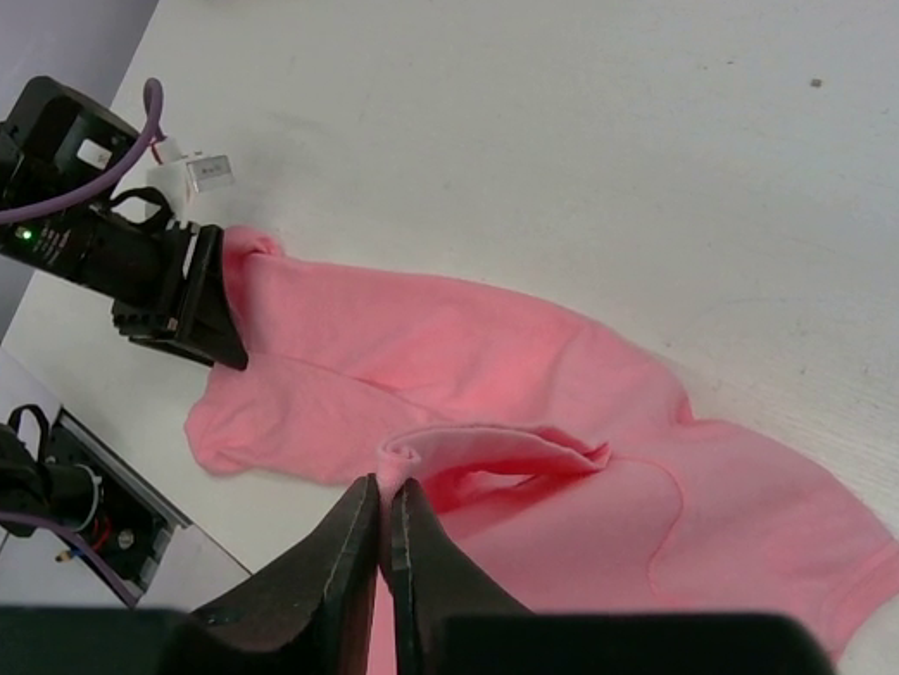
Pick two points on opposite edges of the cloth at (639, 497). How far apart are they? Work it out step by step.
Real size ≈ 49.9 cm
Endpoints: (241, 327), (882, 601)
Size in pixels = √((882 - 241)² + (601 - 327)²) = 697 px
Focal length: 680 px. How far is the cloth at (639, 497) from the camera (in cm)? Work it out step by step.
Distance = focal length · real size / size in pixels = 680 · 49.9 / 697 = 48.7 cm
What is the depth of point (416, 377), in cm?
50.1
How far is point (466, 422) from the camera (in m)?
0.47
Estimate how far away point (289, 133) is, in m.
0.63
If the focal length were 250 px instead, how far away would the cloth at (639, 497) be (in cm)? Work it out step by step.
Distance = focal length · real size / size in pixels = 250 · 49.9 / 697 = 17.9 cm
